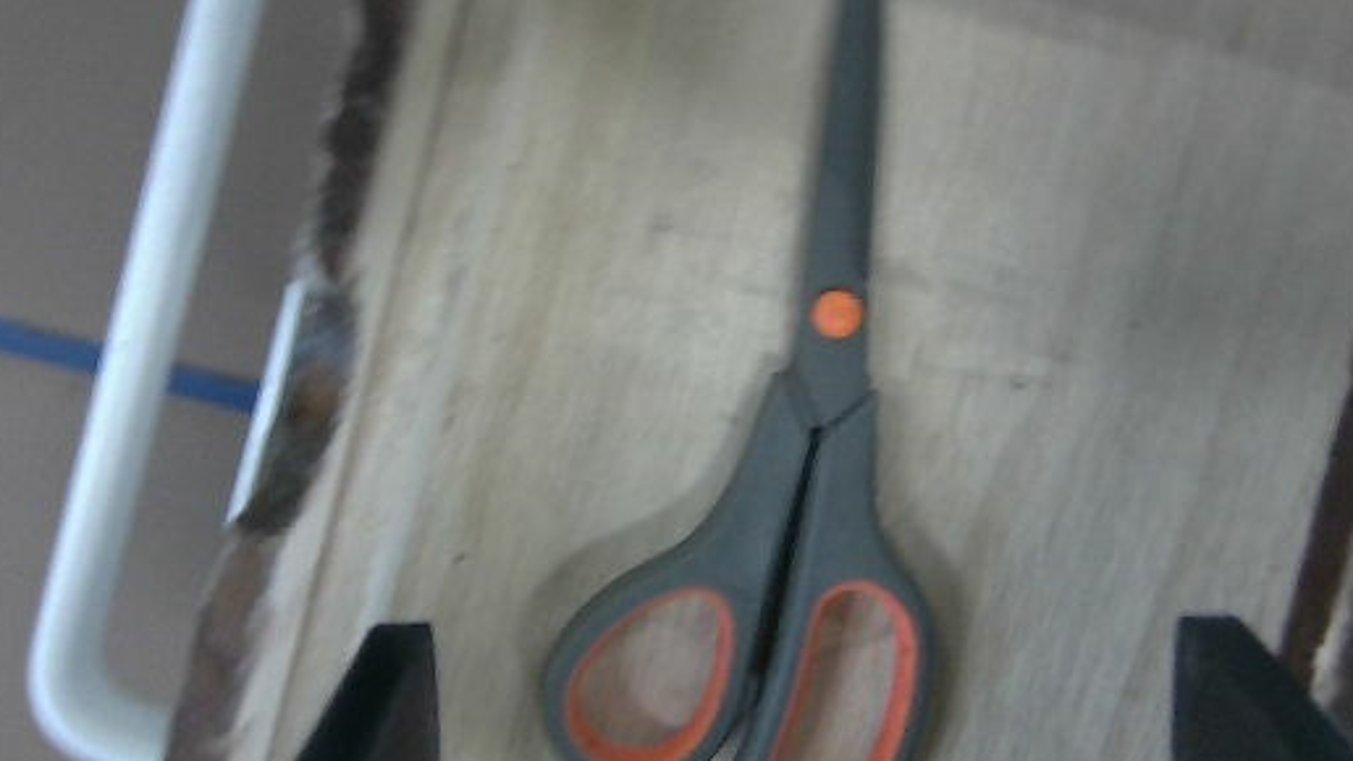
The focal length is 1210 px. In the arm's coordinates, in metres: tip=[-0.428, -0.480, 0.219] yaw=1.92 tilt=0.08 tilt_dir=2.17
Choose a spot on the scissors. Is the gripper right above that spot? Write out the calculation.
Scissors: pixel (790, 581)
Where the gripper would land: (722, 439)
Error right in the picture ≈ 0.013 m
Error up in the picture ≈ -0.028 m
Picture right, in the arm's axes = (cos(yaw), sin(yaw)) = (cos(1.92), sin(1.92)) = (-0.342, 0.940)
Picture up, in the arm's axes = (-sin(yaw), cos(yaw)) = (-0.940, -0.342)
Move = error right × picture right + error up × picture up = 0.013 × (-0.342, 0.940) + (-0.028) × (-0.940, -0.342) = (0.022, 0.022) m
Target = tip + move = (-0.428, -0.480) + (0.022, 0.022) = (-0.406, -0.458) m
Distance to move = √(0.022² + 0.022²) = 0.031 m
Lined up (within 0.02 m)? 0.031 ≥ 0.02, so no
